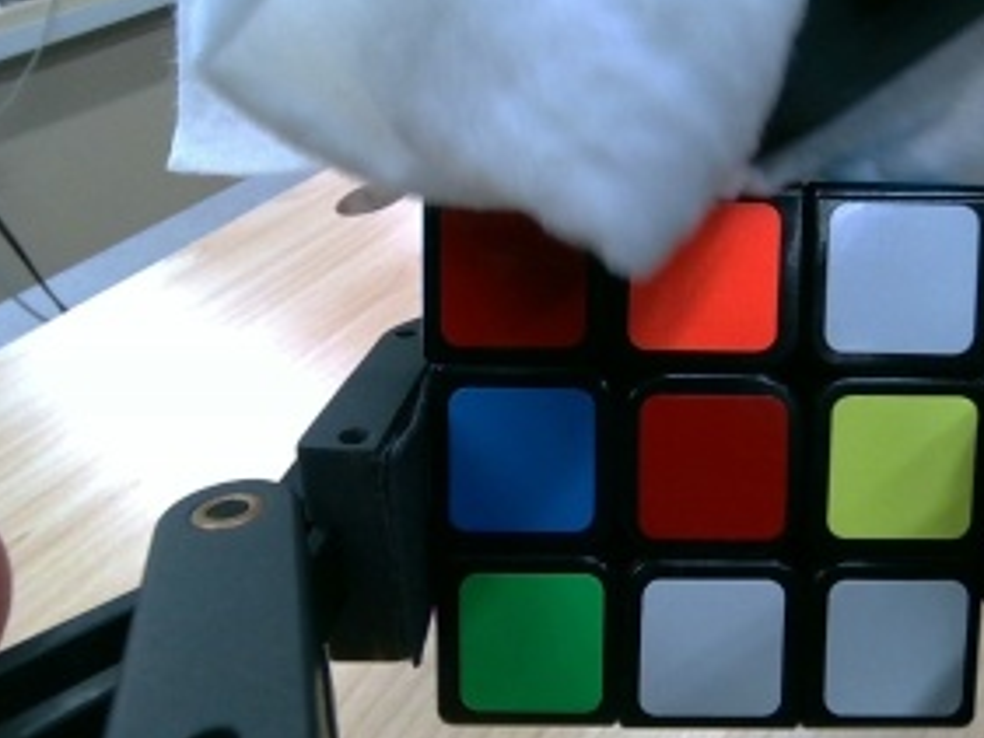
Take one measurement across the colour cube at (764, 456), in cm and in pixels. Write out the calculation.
True size ≈ 5.8 cm
Edge pixels: (435, 456), (975, 456)
Apparent size = 975 − 435 = 540 px
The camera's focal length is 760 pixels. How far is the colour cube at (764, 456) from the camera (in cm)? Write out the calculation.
Depth = focal length × true size ÷ apparent size = 760 × 5.8 ÷ 540 = 8.2 cm
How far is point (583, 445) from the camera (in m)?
0.081
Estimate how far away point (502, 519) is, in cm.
8.3
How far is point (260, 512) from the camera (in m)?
0.069
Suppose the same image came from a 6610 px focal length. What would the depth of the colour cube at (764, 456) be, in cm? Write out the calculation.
Depth = focal length × true size ÷ apparent size = 6610 × 5.8 ÷ 540 = 71.0 cm
